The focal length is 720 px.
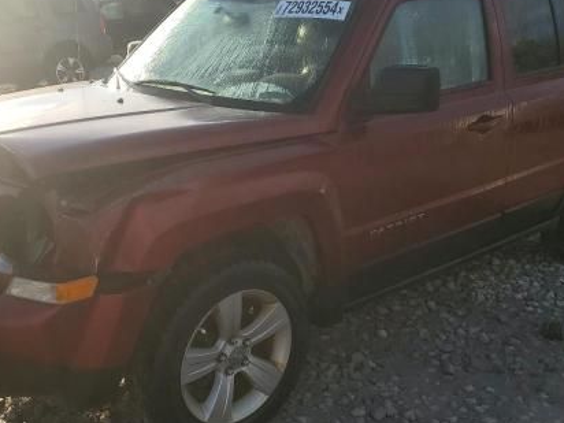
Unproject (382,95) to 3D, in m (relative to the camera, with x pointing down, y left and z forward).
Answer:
(-0.50, -0.43, 3.08)

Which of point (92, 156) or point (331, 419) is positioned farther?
point (331, 419)

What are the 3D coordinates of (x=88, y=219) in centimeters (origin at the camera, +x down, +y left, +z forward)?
(3, 64, 237)

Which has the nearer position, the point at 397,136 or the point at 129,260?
the point at 129,260

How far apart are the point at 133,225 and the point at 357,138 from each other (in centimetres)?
115

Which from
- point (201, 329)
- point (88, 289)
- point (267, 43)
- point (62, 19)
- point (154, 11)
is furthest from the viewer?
point (154, 11)

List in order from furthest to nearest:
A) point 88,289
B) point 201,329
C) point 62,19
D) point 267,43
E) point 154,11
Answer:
point 154,11 > point 62,19 > point 267,43 > point 201,329 > point 88,289

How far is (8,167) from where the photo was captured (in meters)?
2.48

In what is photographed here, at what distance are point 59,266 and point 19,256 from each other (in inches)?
7.1

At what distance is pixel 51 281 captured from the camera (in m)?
2.37

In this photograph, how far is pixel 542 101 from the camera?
409 cm

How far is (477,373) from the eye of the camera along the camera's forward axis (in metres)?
3.59

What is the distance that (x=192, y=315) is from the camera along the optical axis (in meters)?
2.65

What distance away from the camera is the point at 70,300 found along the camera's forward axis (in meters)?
2.37

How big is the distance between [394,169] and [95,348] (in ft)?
5.19

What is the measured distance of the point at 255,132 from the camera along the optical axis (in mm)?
2853

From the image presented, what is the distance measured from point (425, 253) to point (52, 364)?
1945 millimetres

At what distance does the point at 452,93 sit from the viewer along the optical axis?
3.61 meters

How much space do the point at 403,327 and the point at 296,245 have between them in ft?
3.92

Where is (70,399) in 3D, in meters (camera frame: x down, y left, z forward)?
(0.66, 0.75, 2.55)

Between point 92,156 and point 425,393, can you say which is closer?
point 92,156

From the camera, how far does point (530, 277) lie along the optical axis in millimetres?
4724

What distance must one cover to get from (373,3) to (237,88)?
73 cm
